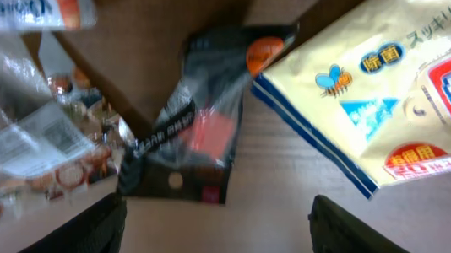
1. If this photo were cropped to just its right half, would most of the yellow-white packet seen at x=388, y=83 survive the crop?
yes
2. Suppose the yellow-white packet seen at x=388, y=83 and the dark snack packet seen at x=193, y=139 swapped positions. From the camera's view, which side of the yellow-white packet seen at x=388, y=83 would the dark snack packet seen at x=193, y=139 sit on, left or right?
right
